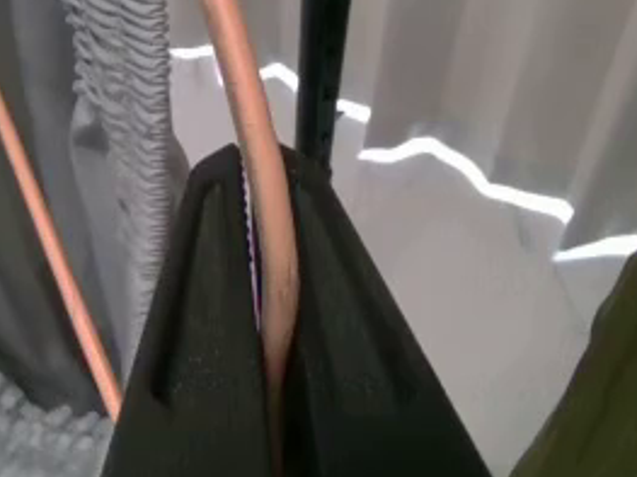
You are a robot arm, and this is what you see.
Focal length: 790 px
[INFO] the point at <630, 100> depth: 129 cm
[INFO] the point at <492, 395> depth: 129 cm
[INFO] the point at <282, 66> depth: 174 cm
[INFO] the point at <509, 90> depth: 145 cm
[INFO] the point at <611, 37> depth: 128 cm
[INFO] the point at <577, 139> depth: 143 cm
